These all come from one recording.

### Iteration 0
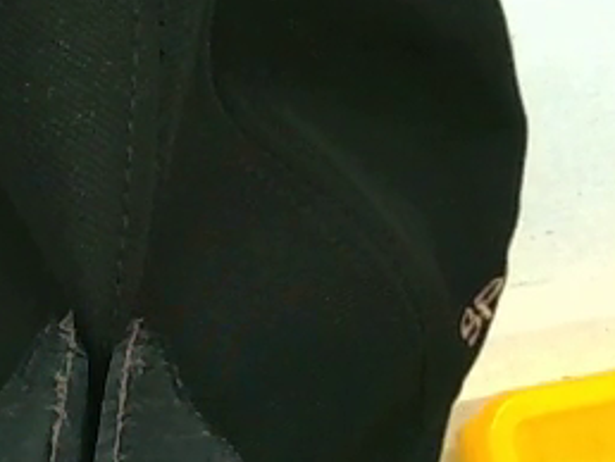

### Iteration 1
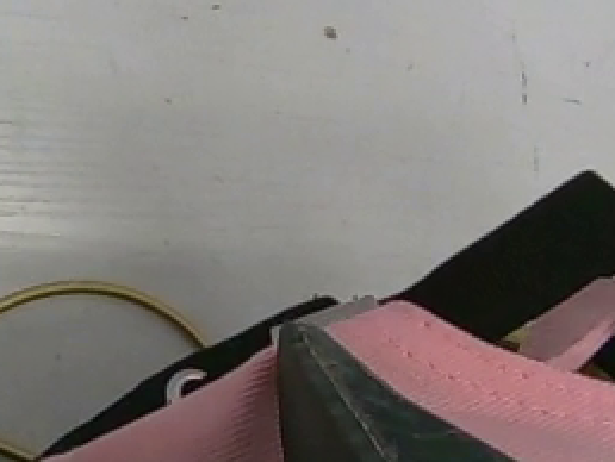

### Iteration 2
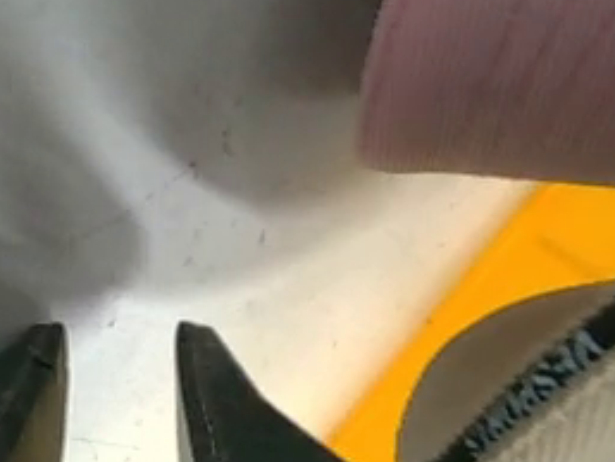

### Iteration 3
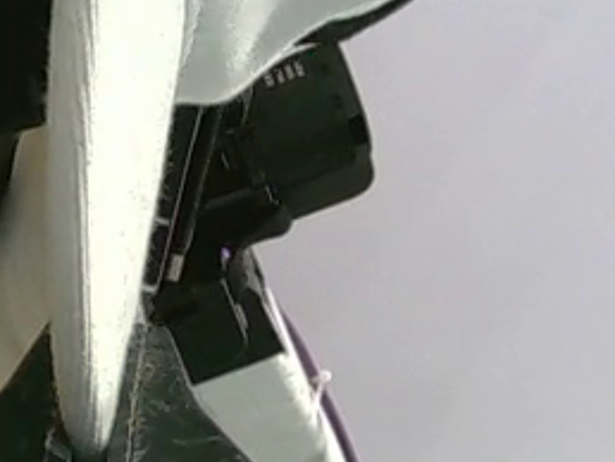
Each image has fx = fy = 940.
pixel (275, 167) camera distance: 40 cm.
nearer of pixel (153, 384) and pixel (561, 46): Pixel (153, 384).
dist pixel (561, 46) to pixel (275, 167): 54 cm.
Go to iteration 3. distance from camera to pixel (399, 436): 94 cm.
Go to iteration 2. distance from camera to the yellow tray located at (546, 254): 33 cm.
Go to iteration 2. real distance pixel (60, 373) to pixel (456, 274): 20 cm.
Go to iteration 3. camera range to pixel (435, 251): 89 cm.
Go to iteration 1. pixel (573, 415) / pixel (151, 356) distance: 23 cm.
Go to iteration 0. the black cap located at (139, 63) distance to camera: 13 cm.
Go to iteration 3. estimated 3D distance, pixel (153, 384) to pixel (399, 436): 86 cm.
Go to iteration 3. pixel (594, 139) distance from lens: 91 cm.
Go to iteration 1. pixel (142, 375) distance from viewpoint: 36 cm.
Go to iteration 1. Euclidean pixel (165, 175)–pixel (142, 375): 8 cm.
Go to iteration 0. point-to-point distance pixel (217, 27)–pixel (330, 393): 7 cm.
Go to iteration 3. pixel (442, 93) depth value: 85 cm.
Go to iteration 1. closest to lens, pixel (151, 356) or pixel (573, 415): Pixel (573, 415).
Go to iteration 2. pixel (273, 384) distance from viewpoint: 25 cm.
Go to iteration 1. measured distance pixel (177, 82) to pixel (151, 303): 9 cm.
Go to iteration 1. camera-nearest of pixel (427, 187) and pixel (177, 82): Pixel (177, 82).
